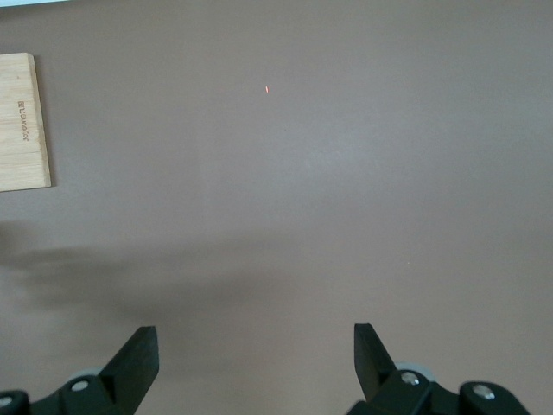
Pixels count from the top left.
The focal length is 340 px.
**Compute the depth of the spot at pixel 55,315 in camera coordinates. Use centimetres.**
63.4 centimetres

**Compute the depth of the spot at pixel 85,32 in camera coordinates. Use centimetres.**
60.6 centimetres

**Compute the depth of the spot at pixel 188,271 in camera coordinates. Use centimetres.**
62.8 centimetres

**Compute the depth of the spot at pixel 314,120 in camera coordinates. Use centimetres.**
61.1 centimetres

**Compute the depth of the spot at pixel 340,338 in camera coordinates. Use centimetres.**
63.2 centimetres

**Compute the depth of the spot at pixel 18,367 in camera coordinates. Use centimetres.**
64.1 centimetres

